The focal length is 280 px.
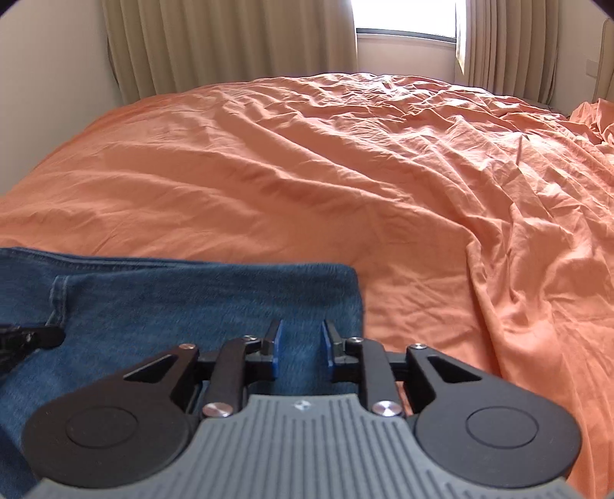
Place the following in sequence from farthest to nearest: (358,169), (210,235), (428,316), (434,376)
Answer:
(358,169), (210,235), (428,316), (434,376)

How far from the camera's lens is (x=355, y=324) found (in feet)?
0.521

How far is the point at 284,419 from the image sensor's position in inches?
2.14

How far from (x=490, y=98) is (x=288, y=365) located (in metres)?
0.740

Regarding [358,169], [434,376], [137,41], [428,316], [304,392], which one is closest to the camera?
[434,376]

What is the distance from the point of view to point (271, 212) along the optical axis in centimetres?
24.6

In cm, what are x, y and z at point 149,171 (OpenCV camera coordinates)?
(-20.2, -11.7, 33.2)

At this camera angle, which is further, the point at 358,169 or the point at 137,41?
the point at 137,41

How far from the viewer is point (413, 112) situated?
43.5 centimetres

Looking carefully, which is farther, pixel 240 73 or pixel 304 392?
pixel 240 73

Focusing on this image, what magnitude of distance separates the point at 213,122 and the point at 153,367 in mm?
486

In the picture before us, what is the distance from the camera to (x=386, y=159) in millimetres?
284

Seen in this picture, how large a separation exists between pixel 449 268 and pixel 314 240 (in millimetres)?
102

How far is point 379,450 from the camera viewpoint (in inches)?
1.75

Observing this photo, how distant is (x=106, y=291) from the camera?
0.635ft

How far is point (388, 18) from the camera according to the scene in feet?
3.608

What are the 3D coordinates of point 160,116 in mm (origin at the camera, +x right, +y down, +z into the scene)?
(-333, -334, 563)

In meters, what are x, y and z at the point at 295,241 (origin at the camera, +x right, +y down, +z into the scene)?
(-0.006, -0.014, 0.219)

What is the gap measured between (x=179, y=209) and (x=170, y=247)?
0.180 feet

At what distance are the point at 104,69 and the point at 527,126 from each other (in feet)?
6.437

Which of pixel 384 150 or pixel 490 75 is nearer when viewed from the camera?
pixel 384 150

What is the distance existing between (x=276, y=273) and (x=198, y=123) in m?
0.408

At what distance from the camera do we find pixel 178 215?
0.258 meters
